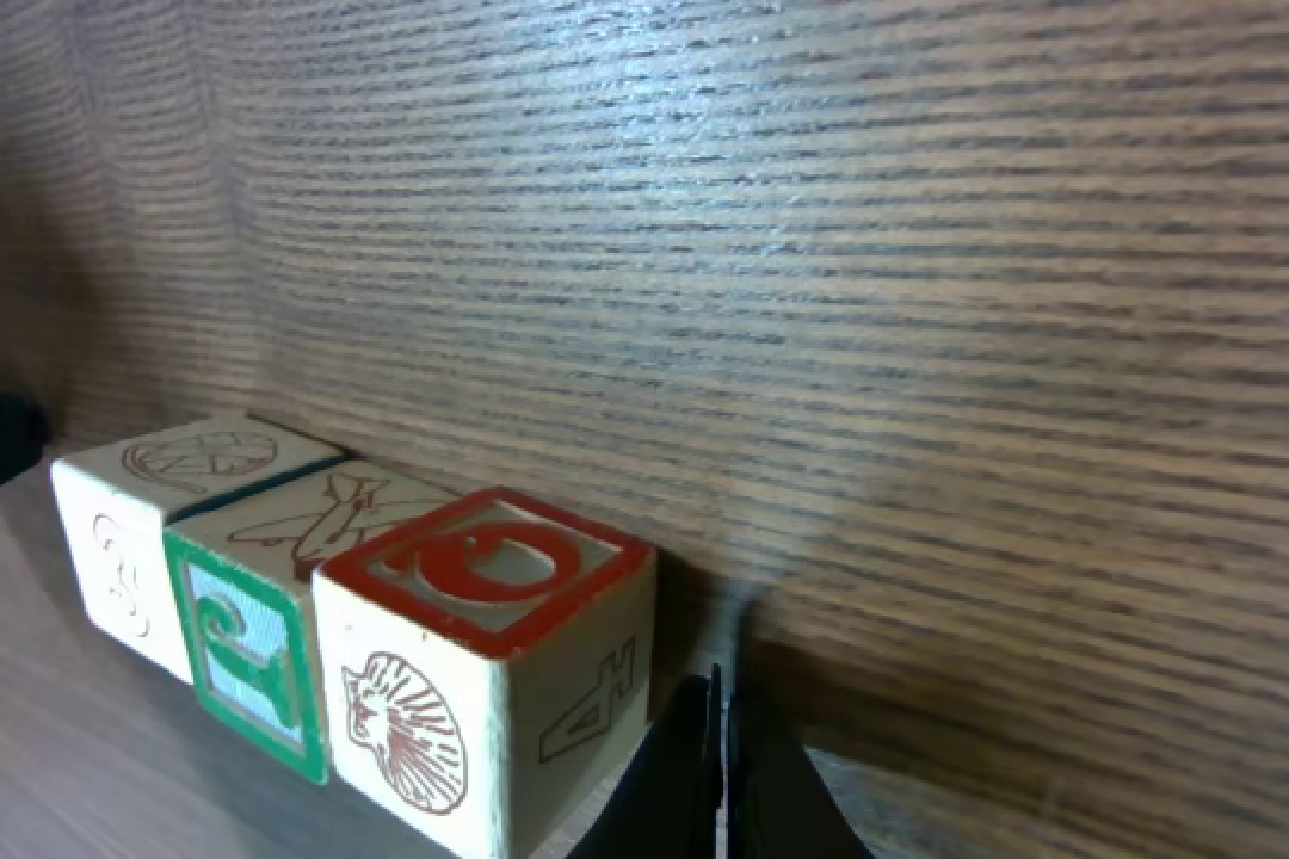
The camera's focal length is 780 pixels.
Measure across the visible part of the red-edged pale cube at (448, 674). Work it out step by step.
Actual size ≈ 3.9 cm
Opposite edges: (325, 674), (648, 674)
Size in pixels = 648 − 325 = 323 px
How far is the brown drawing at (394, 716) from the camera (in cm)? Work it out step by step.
Actual size ≈ 1.8 cm
Opposite edges: (358, 673), (461, 795)
Size in pixels = √((461 − 358)² + (795 − 673)²) = 160 px
Depth = focal length × actual size / size in pixels = 780 × 1.8 / 160 = 8.8 cm
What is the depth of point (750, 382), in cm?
8.6
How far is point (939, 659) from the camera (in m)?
0.085
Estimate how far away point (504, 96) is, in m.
0.092
